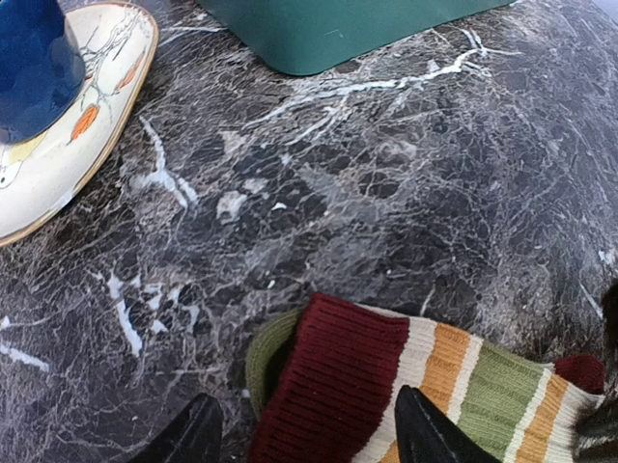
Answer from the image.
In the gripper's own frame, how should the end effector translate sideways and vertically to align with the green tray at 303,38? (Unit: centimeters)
Move 0.1 cm left and 11.3 cm up.
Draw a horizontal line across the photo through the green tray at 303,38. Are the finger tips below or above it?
In the photo, the finger tips are below the green tray at 303,38.
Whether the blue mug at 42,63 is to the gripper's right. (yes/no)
no
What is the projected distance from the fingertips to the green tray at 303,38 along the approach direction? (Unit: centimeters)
Approx. 10.9 cm.
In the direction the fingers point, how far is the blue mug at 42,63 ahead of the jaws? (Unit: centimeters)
Roughly 8.5 cm.
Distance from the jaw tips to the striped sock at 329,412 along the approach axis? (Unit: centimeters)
That'd be 0.8 cm.
